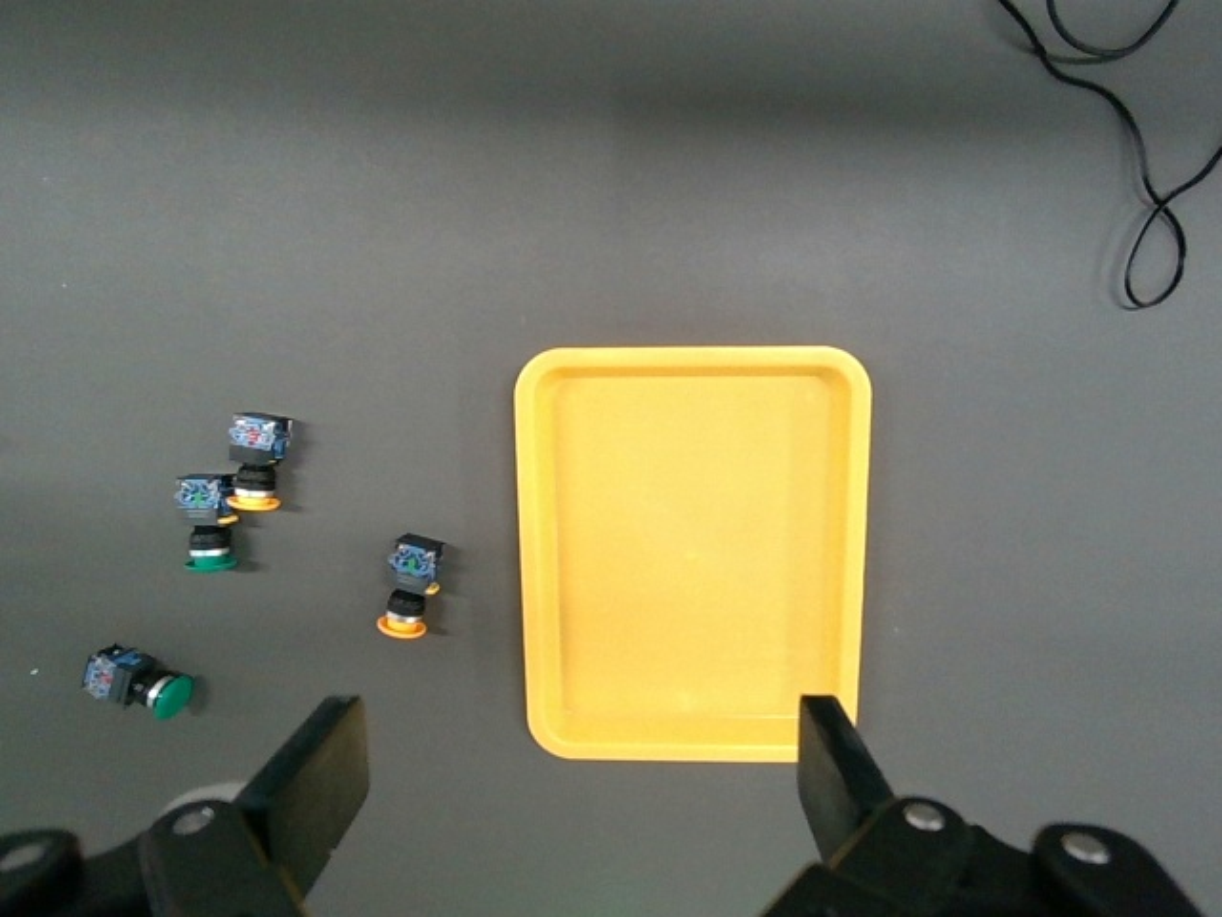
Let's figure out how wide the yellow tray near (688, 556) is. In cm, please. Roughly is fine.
27 cm
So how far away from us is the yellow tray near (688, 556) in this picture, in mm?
601 mm
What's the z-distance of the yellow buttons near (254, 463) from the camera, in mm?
588 mm
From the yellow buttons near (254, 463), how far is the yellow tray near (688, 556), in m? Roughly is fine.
0.36 m
